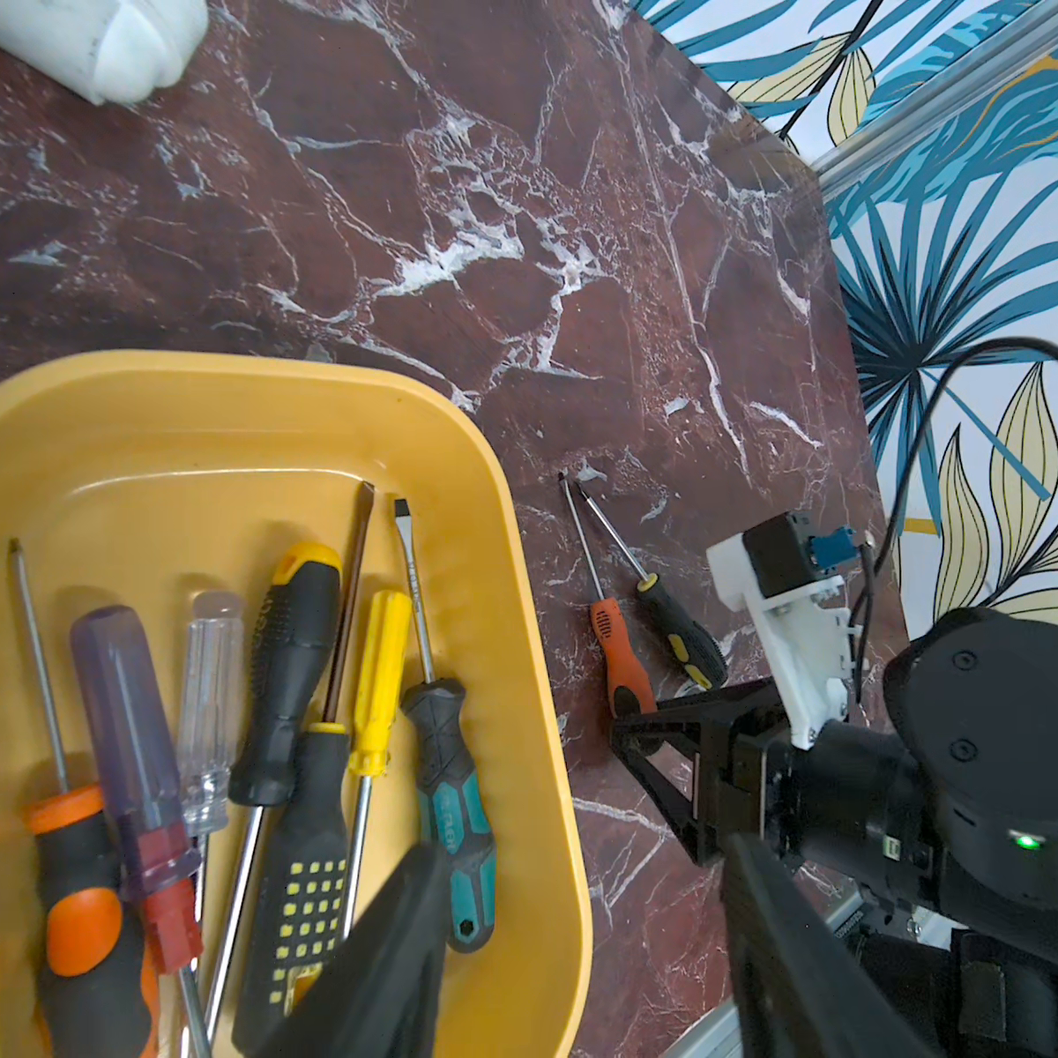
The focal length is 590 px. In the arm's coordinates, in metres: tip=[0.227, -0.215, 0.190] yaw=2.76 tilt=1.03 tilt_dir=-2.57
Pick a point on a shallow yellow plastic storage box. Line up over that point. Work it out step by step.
Shallow yellow plastic storage box: at (154, 468)
Going straight down, the gripper lands at: (270, 789)
Offset right in the image ~ -0.049 m
Offset up in the image ~ 0.101 m
Image right, in the arm's axes = (cos(yaw), sin(yaw)) = (cos(2.76), sin(2.76)) = (-0.928, 0.372)
Image up, in the arm's axes = (-sin(yaw), cos(yaw)) = (-0.372, -0.928)
Move = offset right * image right + offset up * image up = -0.049 * (-0.928, 0.372) + 0.101 * (-0.372, -0.928) = (0.008, -0.112) m
New position = tip + move = (0.227, -0.215) + (0.008, -0.112) = (0.235, -0.327) m
Distance to move = sqrt(0.008**2 + (-0.112)**2) = 0.112 m
Lined up already (within 0.02 m)? 0.112 >= 0.02, so no
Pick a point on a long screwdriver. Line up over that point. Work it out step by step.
Long screwdriver: at (95, 972)
Going straight down, the gripper lands at: (270, 789)
Offset right in the image ~ -0.039 m
Offset up in the image ~ -0.042 m
Image right, in the arm's axes = (cos(yaw), sin(yaw)) = (cos(2.76), sin(2.76)) = (-0.928, 0.372)
Image up, in the arm's axes = (-sin(yaw), cos(yaw)) = (-0.372, -0.928)
Move = offset right * image right + offset up * image up = -0.039 * (-0.928, 0.372) + (-0.042) * (-0.372, -0.928) = (0.052, 0.024) m
New position = tip + move = (0.227, -0.215) + (0.052, 0.024) = (0.279, -0.191) m
Distance to move = sqrt(0.052**2 + 0.024**2) = 0.057 m
Lined up already (within 0.02 m)? 0.057 >= 0.02, so no
